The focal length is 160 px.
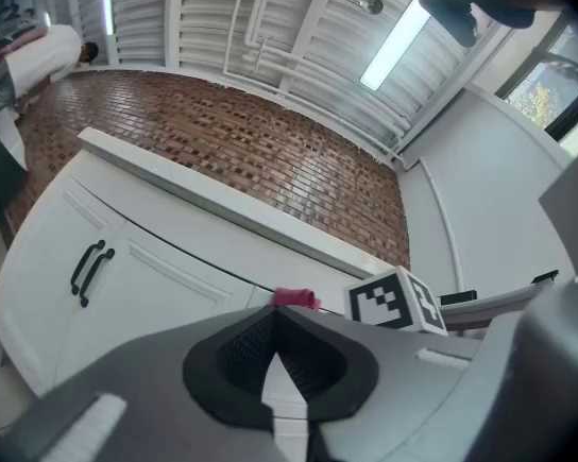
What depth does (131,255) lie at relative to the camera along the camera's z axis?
0.21 m

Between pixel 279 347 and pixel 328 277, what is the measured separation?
24.9 centimetres

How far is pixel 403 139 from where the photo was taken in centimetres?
165.4

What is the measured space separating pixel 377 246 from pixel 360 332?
4.100 ft

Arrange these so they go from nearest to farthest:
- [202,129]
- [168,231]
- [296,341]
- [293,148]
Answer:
[296,341] < [168,231] < [202,129] < [293,148]

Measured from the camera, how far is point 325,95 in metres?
1.52

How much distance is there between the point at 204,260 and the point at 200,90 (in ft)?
6.22

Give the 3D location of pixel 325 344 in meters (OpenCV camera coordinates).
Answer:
(0.017, 0.051, 0.063)

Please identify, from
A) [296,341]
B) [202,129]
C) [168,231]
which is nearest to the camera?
[296,341]

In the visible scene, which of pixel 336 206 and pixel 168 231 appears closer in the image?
pixel 168 231

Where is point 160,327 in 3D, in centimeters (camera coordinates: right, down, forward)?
(-20.2, 15.7, 18.8)

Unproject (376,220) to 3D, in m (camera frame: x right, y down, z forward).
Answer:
(0.727, -0.087, 1.252)

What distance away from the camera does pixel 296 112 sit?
1534mm

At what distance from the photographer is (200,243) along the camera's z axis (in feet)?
0.86

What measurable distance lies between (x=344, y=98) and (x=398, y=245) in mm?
1673

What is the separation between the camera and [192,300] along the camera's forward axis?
226 mm

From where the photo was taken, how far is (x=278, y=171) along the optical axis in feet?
3.46

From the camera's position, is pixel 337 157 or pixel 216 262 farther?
pixel 337 157

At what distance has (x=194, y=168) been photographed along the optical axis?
0.83 metres

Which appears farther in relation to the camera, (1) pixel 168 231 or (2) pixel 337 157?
(2) pixel 337 157

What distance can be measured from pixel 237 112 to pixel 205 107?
0.938 ft

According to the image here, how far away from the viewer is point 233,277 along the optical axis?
0.26 m

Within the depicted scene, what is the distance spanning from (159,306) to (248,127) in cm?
133.9
